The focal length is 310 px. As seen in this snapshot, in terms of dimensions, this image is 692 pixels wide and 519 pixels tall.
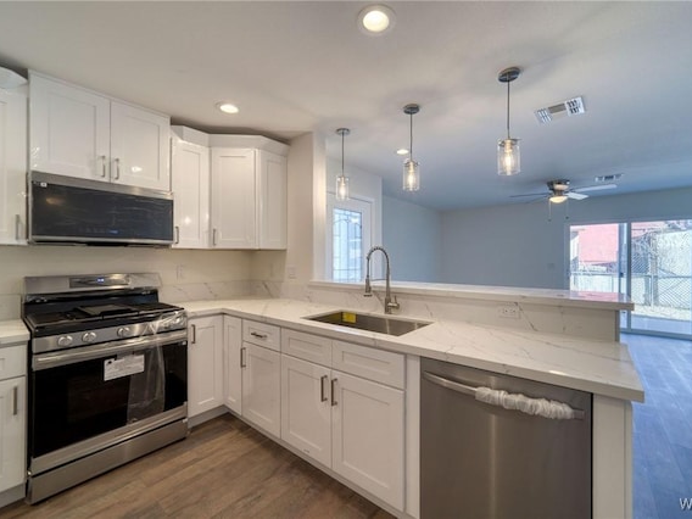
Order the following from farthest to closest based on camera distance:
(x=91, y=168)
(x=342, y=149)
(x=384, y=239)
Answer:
1. (x=384, y=239)
2. (x=342, y=149)
3. (x=91, y=168)

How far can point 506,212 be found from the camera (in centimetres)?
670

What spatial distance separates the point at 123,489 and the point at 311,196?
2.38m

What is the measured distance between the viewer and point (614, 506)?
1.00 meters

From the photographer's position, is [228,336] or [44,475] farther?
[228,336]

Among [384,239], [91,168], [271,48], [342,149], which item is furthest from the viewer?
[384,239]

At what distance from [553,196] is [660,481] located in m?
3.56

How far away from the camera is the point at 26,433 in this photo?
173 cm

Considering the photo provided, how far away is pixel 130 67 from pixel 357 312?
7.04 feet

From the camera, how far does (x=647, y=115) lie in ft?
7.74

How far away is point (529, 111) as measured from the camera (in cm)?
235

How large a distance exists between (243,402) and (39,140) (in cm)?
218

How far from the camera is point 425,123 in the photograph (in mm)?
2622

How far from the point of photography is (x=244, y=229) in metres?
2.83

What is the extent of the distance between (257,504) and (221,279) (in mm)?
2057

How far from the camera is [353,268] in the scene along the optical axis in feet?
14.1

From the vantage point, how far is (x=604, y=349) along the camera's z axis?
136cm

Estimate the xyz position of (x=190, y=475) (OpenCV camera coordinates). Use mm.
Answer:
(-952, 1335, 1928)

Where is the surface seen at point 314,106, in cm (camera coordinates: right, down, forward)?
(-23, -117, 235)

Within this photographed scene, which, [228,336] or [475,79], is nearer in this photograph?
[475,79]

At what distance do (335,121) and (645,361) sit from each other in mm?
5041

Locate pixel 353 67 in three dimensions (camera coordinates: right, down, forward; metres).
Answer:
(0.05, -1.15, 1.83)

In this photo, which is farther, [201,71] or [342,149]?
[342,149]
